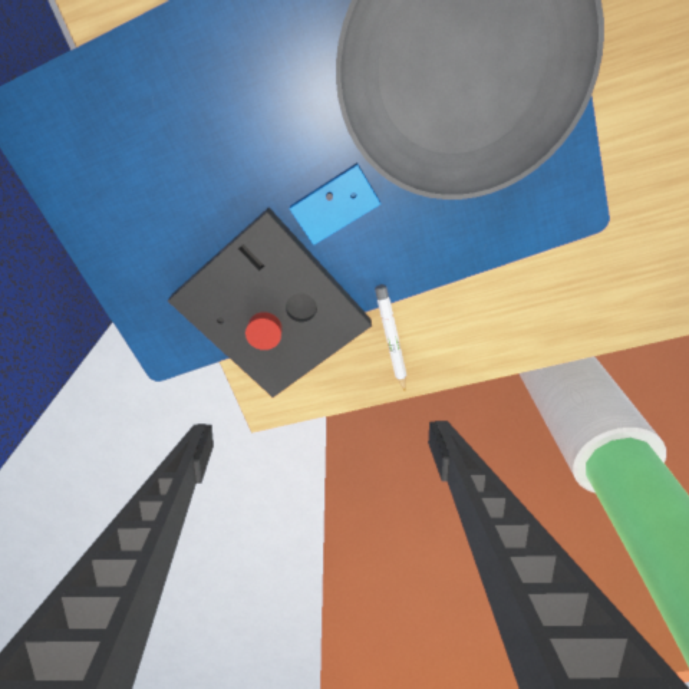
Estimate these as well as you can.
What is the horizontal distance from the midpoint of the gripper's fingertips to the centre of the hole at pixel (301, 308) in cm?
10.9
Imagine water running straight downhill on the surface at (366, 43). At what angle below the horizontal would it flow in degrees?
24
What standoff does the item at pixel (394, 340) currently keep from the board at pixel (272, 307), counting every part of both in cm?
1.0
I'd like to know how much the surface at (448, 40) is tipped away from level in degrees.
0
